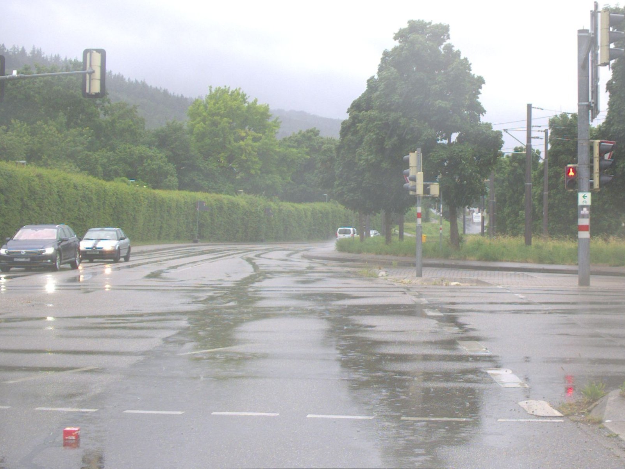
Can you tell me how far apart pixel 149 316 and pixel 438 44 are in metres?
34.7

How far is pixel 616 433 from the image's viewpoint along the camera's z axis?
9.42 meters

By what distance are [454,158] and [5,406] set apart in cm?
4210

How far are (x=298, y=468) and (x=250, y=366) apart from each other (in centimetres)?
562

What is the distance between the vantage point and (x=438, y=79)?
52.5m

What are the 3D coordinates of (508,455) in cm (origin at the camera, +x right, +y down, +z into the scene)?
(126, 141, 860)

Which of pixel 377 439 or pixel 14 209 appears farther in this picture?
pixel 14 209

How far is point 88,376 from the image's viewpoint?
12729mm

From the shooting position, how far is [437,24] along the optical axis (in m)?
54.2

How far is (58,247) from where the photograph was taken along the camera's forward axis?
4205 cm

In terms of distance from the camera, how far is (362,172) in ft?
210

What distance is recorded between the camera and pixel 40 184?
60690 mm

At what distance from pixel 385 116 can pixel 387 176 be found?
9.18 feet

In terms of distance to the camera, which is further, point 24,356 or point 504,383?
point 24,356

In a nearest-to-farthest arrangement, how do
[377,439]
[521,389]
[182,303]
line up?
1. [377,439]
2. [521,389]
3. [182,303]

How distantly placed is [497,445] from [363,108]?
56514mm

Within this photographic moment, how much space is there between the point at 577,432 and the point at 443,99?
4361cm

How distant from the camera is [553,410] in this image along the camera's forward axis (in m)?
10.5

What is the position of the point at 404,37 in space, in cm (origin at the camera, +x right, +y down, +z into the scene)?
(379, -799, 5467)

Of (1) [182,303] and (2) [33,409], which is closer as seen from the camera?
(2) [33,409]

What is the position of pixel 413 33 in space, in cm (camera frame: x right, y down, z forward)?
(411, -818, 5466)

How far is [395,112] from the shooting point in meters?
53.4

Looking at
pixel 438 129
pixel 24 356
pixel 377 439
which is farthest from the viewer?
pixel 438 129
